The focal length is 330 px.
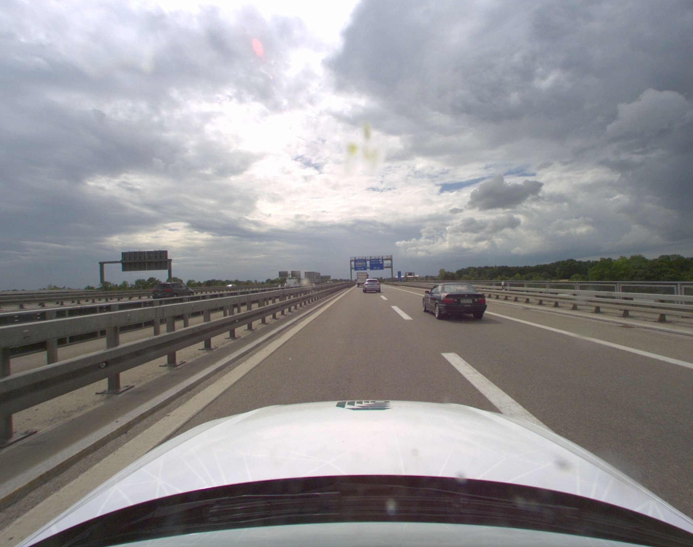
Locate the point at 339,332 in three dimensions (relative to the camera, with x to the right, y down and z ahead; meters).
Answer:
(-0.18, 1.65, 9.25)

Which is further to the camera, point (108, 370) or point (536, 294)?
point (536, 294)

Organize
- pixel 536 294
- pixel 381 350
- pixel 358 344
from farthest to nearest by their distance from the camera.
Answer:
pixel 536 294 > pixel 358 344 > pixel 381 350

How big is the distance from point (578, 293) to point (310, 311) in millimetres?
12336

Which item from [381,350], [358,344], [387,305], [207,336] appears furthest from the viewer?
[387,305]

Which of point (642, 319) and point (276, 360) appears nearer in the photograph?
point (276, 360)

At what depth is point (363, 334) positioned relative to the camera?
890cm

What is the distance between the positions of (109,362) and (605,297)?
1406 centimetres

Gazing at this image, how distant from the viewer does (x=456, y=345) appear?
7121 millimetres

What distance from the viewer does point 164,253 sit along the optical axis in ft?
235

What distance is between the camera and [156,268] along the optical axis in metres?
71.2

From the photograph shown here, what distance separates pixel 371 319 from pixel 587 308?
914 cm

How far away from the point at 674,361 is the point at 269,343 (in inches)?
309

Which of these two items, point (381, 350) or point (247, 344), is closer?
point (381, 350)

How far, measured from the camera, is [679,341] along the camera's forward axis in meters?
6.97

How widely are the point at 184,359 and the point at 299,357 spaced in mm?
2090

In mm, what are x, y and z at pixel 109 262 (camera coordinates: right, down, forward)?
(-49732, -2220, 70876)

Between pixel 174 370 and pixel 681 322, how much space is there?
12732mm

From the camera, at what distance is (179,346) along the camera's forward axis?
5287mm

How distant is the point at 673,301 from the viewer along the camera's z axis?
33.1ft

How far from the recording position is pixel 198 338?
5.89 m

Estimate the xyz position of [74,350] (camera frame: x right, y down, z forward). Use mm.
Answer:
(-6589, 1842, 8222)

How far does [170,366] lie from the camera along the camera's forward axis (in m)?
5.62
